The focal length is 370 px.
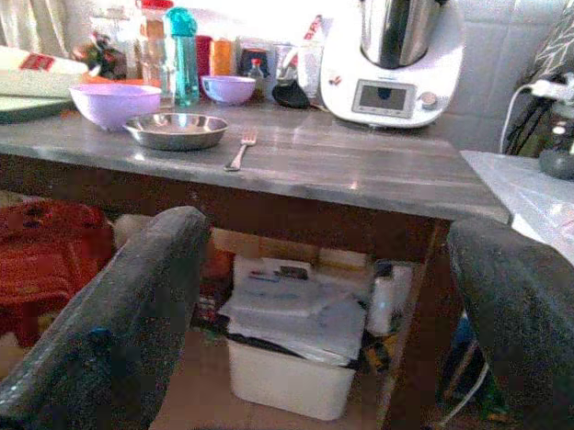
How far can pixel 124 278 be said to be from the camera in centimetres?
6.5

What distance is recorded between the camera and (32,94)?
727mm

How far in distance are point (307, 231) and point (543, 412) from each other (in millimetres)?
414

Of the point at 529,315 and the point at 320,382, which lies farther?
the point at 320,382

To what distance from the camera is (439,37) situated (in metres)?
0.794

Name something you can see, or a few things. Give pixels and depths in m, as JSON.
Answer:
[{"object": "fork", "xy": [237, 160], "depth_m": 0.503}]

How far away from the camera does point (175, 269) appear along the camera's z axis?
2.99 inches

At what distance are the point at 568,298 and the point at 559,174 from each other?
24.44 inches

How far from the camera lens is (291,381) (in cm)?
92.3

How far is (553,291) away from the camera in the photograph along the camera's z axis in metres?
0.065

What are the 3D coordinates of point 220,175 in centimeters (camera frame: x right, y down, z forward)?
(-8.2, -4.9, 45.7)

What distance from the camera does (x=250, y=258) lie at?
3.491 feet

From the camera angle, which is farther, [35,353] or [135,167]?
[135,167]

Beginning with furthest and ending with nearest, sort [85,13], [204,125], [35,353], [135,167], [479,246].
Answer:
[85,13] > [204,125] > [135,167] > [479,246] > [35,353]

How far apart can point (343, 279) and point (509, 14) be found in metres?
0.803

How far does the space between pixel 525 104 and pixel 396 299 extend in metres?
0.614

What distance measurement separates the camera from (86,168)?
0.505 metres

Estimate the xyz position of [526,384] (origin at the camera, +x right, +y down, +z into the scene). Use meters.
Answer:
(0.046, 0.032, 0.071)
